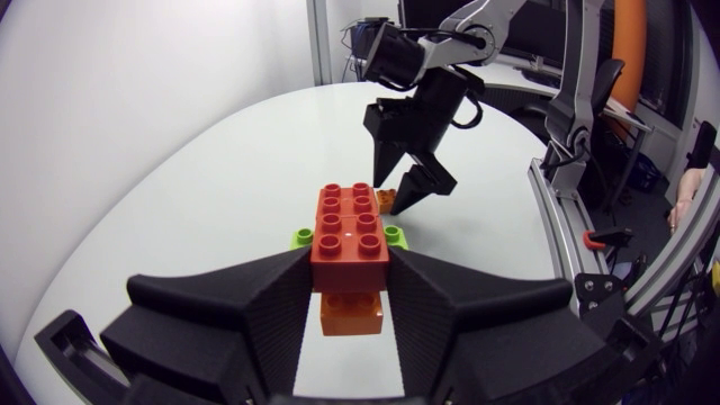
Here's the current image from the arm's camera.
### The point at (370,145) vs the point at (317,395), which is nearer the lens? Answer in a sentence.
It's the point at (317,395).

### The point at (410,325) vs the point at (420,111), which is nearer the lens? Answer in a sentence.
It's the point at (410,325).

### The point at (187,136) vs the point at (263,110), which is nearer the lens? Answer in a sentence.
It's the point at (187,136).

